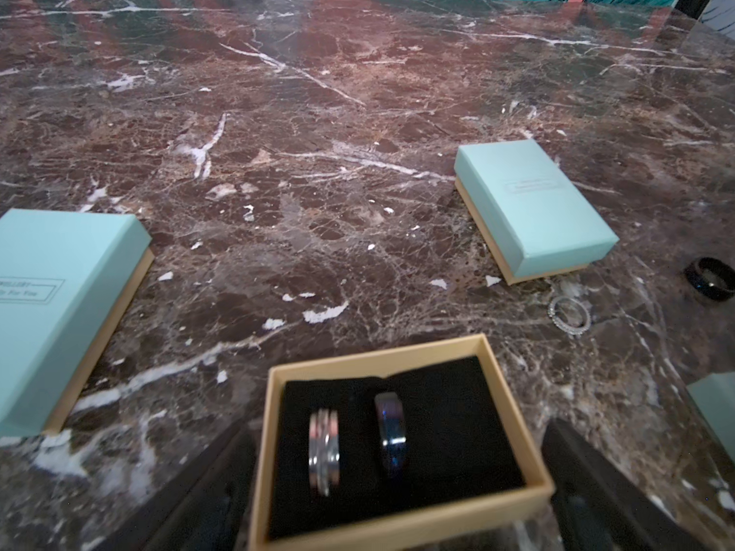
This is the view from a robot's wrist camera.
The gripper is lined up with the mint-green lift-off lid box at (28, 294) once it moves 130 mm to the left and 22 mm up.
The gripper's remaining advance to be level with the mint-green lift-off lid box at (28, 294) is 35 mm.
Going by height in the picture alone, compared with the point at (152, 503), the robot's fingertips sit higher.
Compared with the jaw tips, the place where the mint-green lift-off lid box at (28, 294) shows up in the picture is higher.
